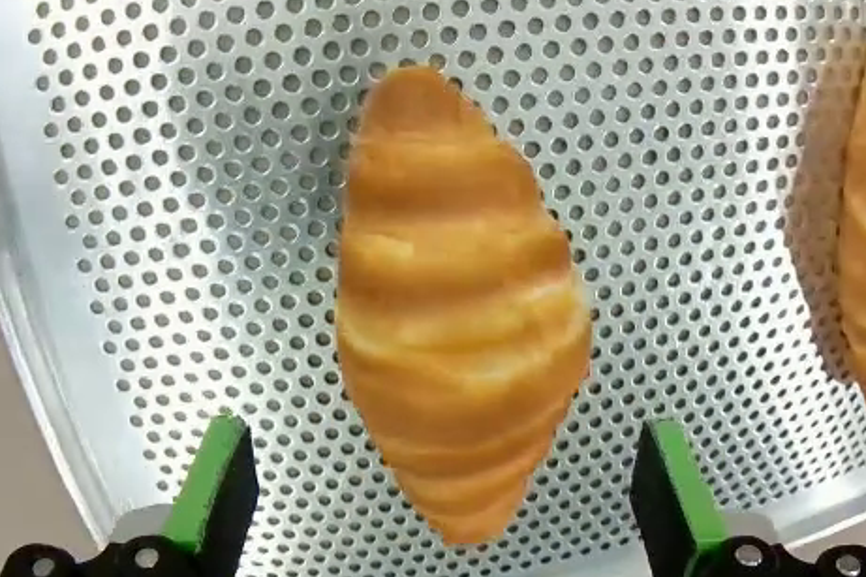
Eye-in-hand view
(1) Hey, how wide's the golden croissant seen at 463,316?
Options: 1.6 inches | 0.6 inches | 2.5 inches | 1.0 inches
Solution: 2.5 inches
